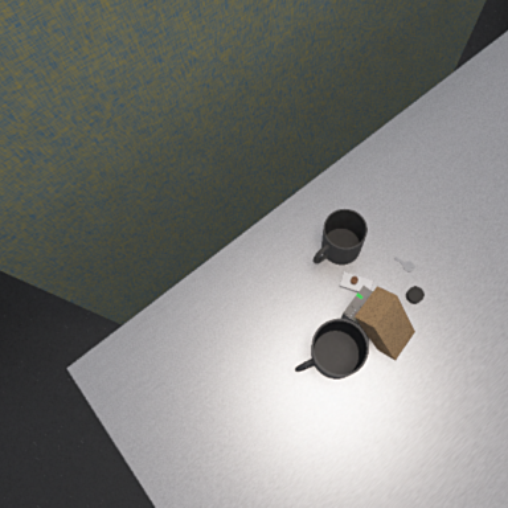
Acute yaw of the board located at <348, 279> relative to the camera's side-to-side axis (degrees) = 21
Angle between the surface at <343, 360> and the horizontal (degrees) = 0
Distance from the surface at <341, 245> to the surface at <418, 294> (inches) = 7.1
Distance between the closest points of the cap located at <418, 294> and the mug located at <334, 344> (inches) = 5.1
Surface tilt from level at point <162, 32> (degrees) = 90
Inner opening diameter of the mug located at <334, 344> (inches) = 3.6
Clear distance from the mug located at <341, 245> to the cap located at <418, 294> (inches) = 4.7
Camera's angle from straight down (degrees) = 20
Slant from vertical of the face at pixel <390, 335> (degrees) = 31
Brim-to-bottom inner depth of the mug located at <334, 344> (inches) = 4.0
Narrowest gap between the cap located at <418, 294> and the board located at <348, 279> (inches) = 2.7
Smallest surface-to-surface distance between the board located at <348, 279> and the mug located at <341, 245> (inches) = 0.6
